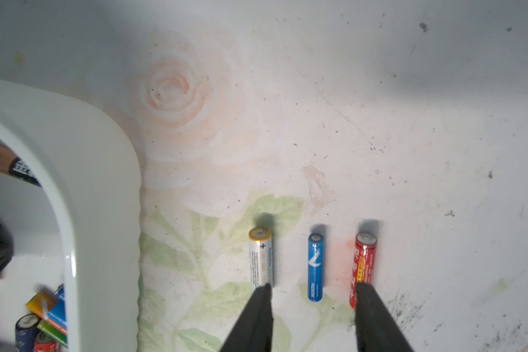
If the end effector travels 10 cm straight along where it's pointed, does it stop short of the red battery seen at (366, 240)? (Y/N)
N.

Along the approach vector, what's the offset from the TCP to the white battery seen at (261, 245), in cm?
6.1 cm.

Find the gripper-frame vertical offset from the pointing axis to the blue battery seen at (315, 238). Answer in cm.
4.4 cm down.

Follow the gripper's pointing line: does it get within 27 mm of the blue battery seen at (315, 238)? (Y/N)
N.

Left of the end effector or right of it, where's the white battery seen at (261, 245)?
Left.

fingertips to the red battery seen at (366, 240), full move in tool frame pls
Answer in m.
0.037 m right; 0.042 m down; 0.065 m forward.

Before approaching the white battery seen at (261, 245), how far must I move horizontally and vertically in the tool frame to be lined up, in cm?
2.8 cm left; 4.4 cm down.

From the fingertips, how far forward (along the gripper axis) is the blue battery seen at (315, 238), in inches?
2.6 in.

